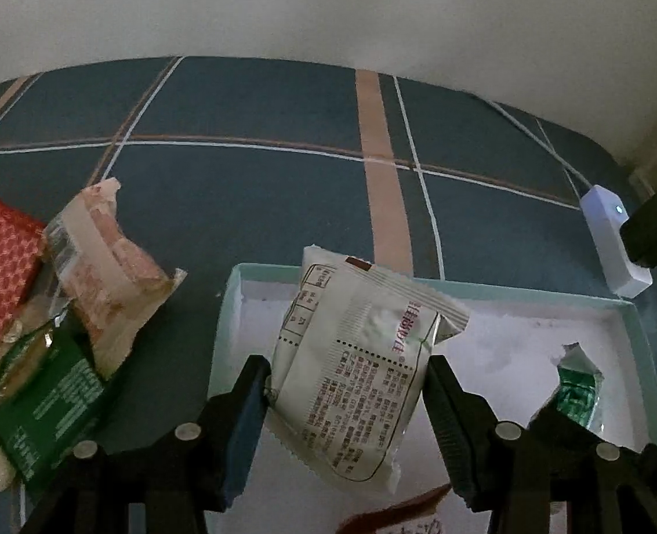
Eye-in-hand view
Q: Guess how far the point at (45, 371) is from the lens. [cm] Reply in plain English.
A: Around 12.2cm.
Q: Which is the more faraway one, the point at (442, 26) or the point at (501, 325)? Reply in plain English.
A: The farther one is the point at (442, 26).
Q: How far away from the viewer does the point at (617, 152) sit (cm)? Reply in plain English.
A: The point at (617, 152) sits about 42.6cm away.
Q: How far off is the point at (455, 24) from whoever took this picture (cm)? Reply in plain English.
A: Estimated at 30.4cm.
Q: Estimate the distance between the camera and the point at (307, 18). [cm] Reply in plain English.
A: I'd say 30.4cm.
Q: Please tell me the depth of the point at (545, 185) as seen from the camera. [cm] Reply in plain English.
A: Around 30.6cm.
